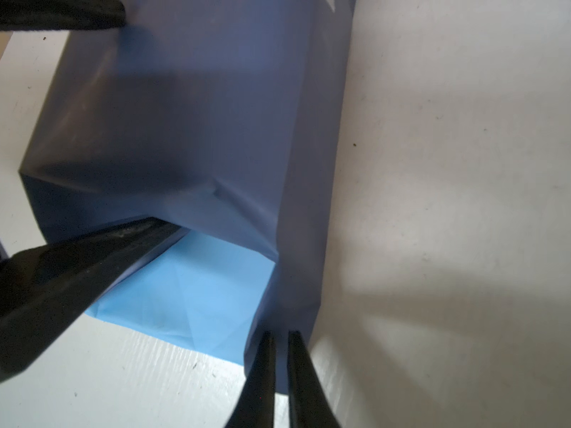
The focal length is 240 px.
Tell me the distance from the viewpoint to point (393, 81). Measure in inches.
5.0 inches

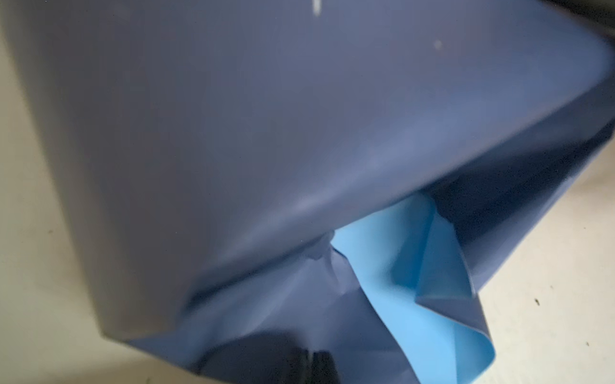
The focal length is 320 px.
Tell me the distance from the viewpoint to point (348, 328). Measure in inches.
4.3 inches

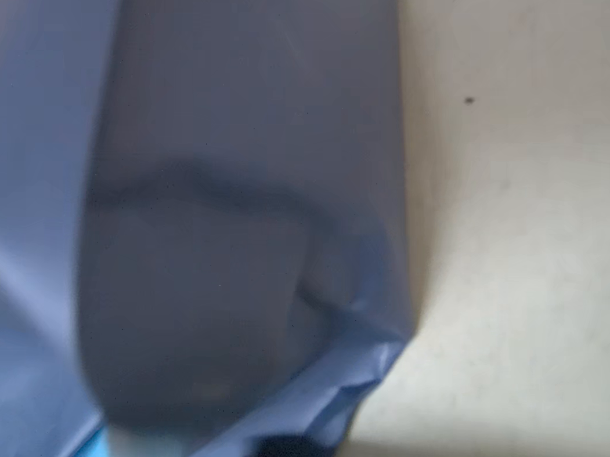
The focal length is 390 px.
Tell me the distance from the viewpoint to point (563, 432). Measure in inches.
2.6 inches

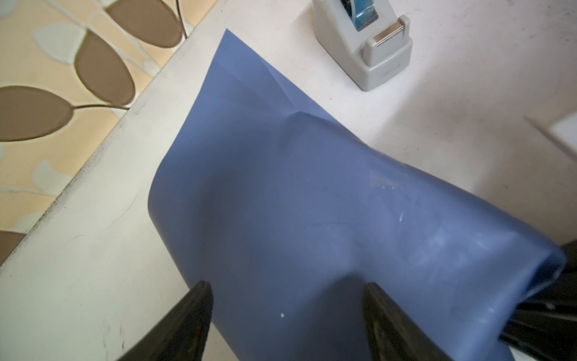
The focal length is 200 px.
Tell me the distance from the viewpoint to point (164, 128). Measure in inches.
11.7 inches

